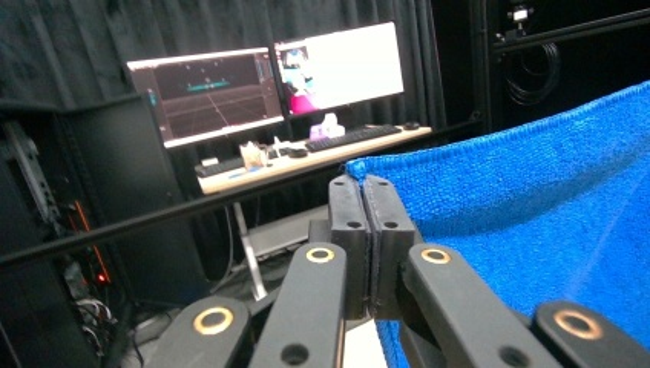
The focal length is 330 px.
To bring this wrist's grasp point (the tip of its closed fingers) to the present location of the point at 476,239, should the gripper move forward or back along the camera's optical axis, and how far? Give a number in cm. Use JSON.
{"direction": "forward", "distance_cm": 6.2}

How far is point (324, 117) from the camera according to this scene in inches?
68.03

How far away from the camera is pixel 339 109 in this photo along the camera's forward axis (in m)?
1.72

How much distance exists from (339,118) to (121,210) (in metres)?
1.15

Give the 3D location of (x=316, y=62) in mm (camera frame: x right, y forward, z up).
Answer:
(-43, 1609, 592)

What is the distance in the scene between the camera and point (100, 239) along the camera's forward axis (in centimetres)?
88.8

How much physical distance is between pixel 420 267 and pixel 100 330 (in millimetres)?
1743

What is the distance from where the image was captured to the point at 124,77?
168.8 centimetres

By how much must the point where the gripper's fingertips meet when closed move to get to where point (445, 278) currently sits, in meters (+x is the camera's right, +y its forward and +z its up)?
(0.014, -0.048, -0.011)

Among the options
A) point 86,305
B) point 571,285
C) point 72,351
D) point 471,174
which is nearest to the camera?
point 471,174

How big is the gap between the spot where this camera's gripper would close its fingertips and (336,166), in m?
1.06

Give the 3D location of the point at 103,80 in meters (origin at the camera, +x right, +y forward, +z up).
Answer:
(-1.113, 1.654, 0.521)

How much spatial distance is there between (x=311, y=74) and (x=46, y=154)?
50.31 inches

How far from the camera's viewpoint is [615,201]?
0.20 m

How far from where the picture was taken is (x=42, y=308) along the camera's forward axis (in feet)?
3.62

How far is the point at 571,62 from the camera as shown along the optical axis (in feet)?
3.87

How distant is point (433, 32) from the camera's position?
1.31 metres

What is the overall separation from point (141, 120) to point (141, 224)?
577 millimetres

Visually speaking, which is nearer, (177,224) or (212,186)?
(212,186)

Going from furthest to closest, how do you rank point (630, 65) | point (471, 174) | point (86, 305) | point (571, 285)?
1. point (86, 305)
2. point (630, 65)
3. point (571, 285)
4. point (471, 174)

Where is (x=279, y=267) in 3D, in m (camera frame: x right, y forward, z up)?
(-0.276, 2.012, -0.502)

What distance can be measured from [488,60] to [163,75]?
132.2cm

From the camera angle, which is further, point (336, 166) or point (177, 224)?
point (177, 224)

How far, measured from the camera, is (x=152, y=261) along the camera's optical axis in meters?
1.57

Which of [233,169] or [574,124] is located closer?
[574,124]

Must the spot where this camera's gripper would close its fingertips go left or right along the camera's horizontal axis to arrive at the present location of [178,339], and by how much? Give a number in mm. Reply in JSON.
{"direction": "left", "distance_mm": 33}

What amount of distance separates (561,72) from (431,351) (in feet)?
4.92
